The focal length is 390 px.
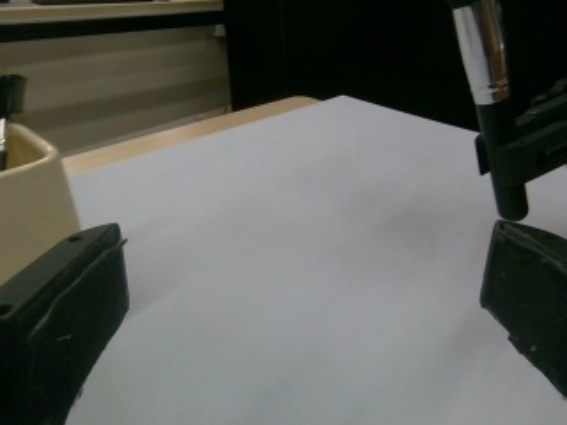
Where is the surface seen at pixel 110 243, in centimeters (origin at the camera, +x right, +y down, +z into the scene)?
(-3.8, 0.7, 8.3)

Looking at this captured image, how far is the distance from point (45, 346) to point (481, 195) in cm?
43.2

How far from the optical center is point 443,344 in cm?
24.6

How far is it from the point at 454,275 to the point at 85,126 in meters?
1.53

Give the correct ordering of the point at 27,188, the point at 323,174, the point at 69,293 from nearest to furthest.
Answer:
1. the point at 69,293
2. the point at 27,188
3. the point at 323,174

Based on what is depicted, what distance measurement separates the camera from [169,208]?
36.1 centimetres

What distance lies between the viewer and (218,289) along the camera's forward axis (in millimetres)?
274

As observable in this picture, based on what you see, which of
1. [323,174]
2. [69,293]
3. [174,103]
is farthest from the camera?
[174,103]

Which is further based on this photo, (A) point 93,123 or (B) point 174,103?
(B) point 174,103

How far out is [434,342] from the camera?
0.25m

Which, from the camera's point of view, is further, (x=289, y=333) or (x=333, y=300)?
(x=333, y=300)

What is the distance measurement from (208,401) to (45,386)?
16.1 centimetres

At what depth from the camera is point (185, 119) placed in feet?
5.94

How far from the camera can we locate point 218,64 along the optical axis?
182.7 centimetres

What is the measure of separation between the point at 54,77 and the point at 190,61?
58.6 centimetres

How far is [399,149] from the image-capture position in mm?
503

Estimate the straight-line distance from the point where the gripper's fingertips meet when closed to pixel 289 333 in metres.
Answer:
0.15

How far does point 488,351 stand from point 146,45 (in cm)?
164.4

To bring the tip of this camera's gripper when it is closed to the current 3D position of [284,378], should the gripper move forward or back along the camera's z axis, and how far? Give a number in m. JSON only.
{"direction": "forward", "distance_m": 0.105}

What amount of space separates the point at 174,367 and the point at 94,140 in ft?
5.04

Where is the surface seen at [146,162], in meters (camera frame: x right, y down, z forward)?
(-0.159, -0.059, 0.438)

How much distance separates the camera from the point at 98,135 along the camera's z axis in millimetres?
1528

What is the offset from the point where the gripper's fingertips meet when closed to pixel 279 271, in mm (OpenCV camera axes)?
(-8, 38, 181)

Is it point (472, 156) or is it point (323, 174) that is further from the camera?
point (472, 156)

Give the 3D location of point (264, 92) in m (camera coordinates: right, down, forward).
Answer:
(-0.076, -0.481, 1.544)

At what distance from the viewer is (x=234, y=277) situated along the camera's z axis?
0.29 meters

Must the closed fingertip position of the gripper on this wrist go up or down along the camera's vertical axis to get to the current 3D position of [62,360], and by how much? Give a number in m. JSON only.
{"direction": "down", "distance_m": 0.018}
